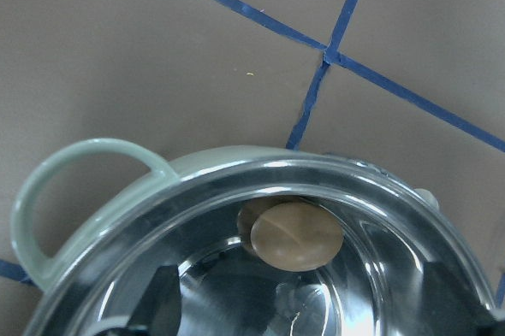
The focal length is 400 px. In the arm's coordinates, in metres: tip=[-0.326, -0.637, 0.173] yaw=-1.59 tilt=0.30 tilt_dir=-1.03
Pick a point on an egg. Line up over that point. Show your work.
Egg: pixel (296, 237)
Where the gripper would land: (249, 230)
Gap right in the image ≈ 0.029 m
Gap up in the image ≈ -0.004 m
Image right, in the arm's axes = (cos(yaw), sin(yaw)) = (cos(-1.59), sin(-1.59)) = (-0.019, -1.000)
Image up, in the arm's axes = (-sin(yaw), cos(yaw)) = (1.000, -0.019)
Move = gap right · image right + gap up · image up = 0.029 · (-0.019, -1.000) + (-0.004) · (1.000, -0.019) = (-0.005, -0.029) m
Goal = tip + move = (-0.326, -0.637) + (-0.005, -0.029) = (-0.331, -0.666) m
Length of the move = √((-0.005)² + (-0.029)²) = 0.029 m
Already lined up (within 0.02 m)? 0.029 ≥ 0.02, so no
